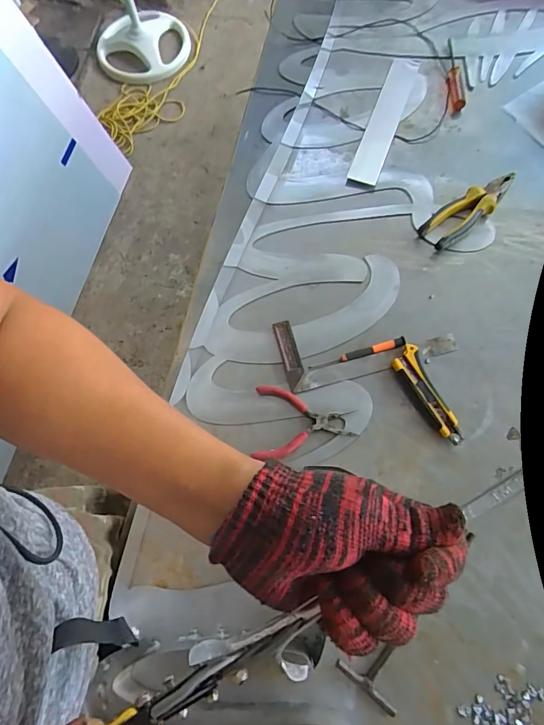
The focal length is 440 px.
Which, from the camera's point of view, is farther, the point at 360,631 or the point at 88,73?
the point at 88,73

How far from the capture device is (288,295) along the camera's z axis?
2.298 feet

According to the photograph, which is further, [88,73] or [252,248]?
[88,73]

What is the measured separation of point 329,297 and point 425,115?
16.70 inches

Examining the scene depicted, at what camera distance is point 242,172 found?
79.4cm

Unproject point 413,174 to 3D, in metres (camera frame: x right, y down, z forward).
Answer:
(0.248, -0.329, 0.771)

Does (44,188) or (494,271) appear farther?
(44,188)

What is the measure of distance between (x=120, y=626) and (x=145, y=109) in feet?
6.608

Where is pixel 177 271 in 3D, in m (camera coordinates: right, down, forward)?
(-0.345, -0.335, 1.608)

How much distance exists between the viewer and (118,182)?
65.74 inches

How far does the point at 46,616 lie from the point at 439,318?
0.599 m

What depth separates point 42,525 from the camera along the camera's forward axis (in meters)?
0.433

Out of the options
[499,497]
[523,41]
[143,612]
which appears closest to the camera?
[499,497]

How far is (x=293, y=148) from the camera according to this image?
0.802 metres

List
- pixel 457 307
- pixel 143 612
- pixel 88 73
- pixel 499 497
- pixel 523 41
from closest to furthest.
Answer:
pixel 499 497 < pixel 143 612 < pixel 457 307 < pixel 523 41 < pixel 88 73

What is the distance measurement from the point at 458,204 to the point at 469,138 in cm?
17.0

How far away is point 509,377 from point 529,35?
75.1 cm

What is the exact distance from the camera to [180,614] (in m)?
0.550

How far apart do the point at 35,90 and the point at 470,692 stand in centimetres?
172.4

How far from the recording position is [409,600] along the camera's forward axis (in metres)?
0.234

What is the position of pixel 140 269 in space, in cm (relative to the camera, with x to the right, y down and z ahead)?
(-48.7, -34.5, 162.6)

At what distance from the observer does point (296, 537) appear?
0.768ft

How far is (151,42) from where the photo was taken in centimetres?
192.8
